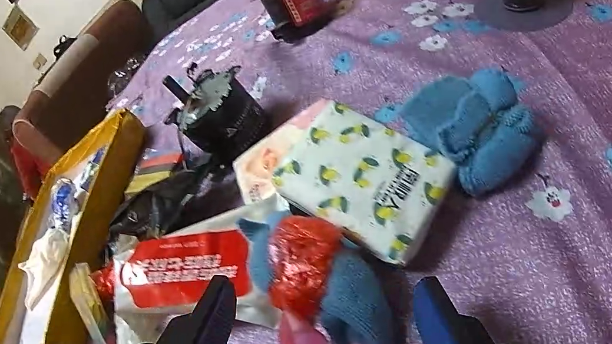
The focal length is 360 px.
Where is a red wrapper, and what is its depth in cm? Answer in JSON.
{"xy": [323, 281], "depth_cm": 13.5}
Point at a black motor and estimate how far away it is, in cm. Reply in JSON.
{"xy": [222, 119], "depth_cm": 24.9}
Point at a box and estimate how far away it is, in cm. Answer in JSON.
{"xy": [63, 228], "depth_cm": 36.9}
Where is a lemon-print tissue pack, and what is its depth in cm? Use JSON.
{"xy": [364, 181], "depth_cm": 15.8}
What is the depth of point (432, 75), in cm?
22.1
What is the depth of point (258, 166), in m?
0.217
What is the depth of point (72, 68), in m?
1.270
